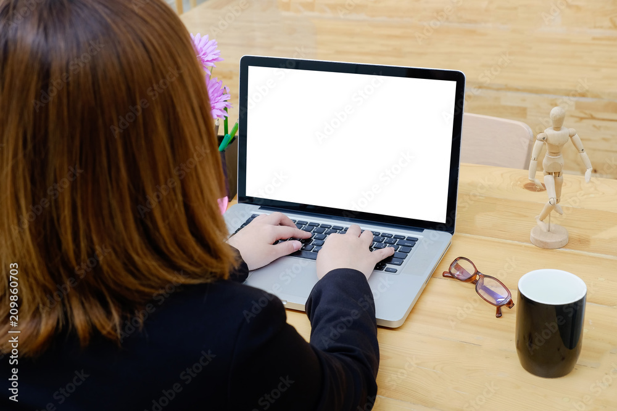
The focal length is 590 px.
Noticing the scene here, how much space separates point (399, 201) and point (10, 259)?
0.67m

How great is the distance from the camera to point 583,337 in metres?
0.77

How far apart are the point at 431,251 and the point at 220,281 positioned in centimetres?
50

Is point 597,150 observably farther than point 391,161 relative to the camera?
Yes

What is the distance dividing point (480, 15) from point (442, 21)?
0.66ft

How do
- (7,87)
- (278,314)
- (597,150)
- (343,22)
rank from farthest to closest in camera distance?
(343,22)
(597,150)
(278,314)
(7,87)

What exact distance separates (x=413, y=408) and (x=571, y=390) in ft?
0.61

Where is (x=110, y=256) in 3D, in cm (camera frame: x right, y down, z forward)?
(-17, 4, 51)

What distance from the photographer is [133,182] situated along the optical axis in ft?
1.67

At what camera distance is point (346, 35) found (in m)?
3.45

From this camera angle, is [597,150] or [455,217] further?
[597,150]

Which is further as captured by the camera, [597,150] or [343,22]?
[343,22]

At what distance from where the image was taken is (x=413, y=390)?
713mm

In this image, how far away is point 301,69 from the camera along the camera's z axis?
104cm

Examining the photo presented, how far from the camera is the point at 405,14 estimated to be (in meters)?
3.32

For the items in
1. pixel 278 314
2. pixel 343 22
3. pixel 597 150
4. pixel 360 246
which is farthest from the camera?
pixel 343 22

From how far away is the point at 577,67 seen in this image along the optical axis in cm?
288

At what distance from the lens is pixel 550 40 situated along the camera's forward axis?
2.97 meters

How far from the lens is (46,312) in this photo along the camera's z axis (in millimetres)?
512

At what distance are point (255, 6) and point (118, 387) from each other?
3568 mm

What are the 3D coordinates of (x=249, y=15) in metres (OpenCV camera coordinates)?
(-0.38, -1.23, 3.79)

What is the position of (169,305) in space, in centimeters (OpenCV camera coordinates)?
(-12, 9, 53)

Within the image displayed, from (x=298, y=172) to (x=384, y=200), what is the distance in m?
0.17
